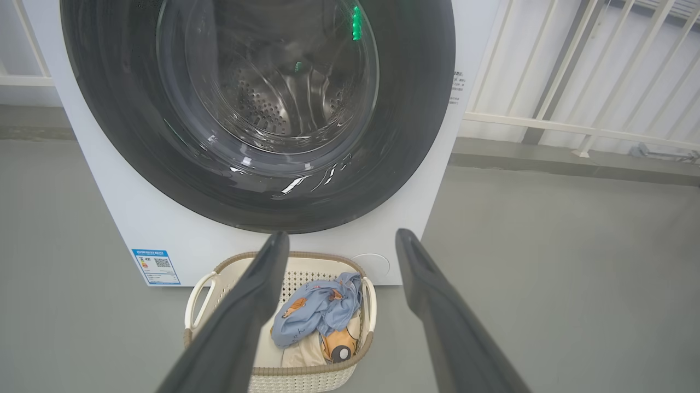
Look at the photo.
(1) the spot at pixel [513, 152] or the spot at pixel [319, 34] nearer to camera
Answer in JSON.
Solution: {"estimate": "spot at pixel [319, 34]"}
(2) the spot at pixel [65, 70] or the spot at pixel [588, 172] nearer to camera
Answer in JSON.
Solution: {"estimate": "spot at pixel [65, 70]"}
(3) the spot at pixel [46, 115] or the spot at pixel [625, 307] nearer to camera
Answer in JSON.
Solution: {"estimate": "spot at pixel [625, 307]"}
